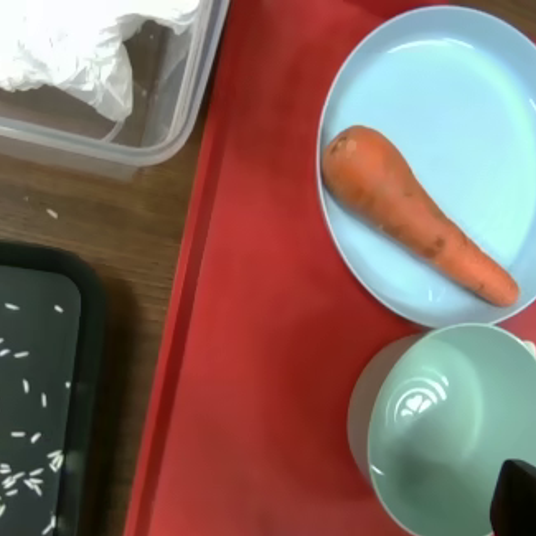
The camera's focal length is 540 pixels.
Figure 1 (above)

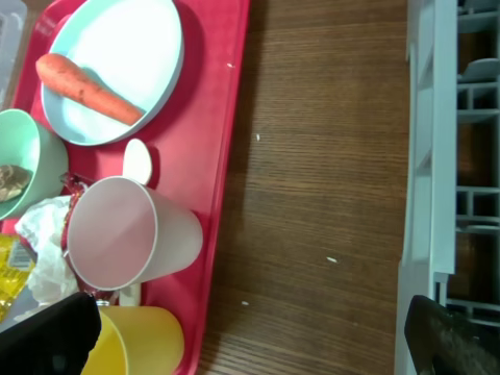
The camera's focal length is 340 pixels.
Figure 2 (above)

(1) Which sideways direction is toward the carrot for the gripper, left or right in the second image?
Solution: left
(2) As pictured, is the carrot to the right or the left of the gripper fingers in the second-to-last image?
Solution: right
